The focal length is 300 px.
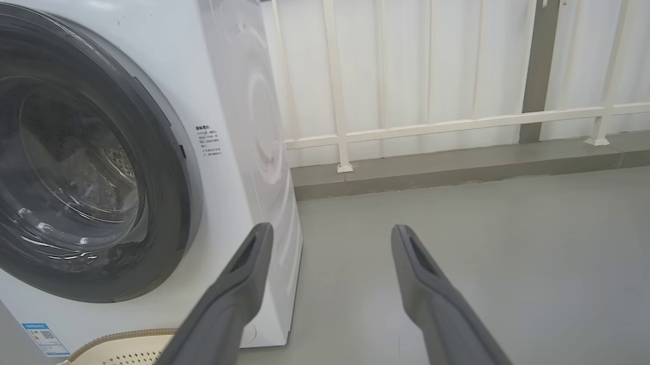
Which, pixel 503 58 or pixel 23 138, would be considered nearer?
pixel 23 138

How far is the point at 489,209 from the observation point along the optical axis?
3.372 feet

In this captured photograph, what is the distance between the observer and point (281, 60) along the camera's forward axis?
3.683ft

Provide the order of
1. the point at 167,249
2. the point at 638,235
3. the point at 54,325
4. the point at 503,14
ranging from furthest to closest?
the point at 503,14, the point at 638,235, the point at 54,325, the point at 167,249

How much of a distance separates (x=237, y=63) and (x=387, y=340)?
59.7 cm

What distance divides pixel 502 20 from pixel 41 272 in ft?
5.041

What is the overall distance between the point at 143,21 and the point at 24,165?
1.272 feet

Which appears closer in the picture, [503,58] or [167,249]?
[167,249]

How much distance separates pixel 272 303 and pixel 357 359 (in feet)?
0.652

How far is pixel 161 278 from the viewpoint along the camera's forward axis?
0.479m

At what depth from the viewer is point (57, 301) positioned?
0.565 m

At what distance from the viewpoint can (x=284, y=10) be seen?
3.542 feet

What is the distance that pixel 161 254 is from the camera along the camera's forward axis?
1.512ft

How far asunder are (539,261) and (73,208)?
105.0 centimetres

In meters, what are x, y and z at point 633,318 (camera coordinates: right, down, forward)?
(0.605, 0.267, 0.557)

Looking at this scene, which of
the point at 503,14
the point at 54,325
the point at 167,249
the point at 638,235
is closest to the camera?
the point at 167,249

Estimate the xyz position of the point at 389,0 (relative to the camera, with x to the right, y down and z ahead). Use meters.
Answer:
(0.236, -0.668, 1.088)

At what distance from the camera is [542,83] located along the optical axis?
1193 millimetres

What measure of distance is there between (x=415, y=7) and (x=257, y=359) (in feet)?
4.002

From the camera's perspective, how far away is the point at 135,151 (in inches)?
15.97

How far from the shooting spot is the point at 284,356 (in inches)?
23.84

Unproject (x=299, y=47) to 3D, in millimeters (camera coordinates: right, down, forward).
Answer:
(-98, -510, 1122)

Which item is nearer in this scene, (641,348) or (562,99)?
(641,348)
